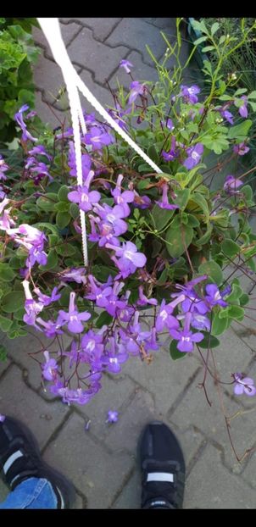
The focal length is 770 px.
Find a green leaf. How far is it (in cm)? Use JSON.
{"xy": [178, 240], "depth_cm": 105.7}
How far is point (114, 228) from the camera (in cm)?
95.3
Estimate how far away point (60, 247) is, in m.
1.073
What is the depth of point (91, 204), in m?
0.946
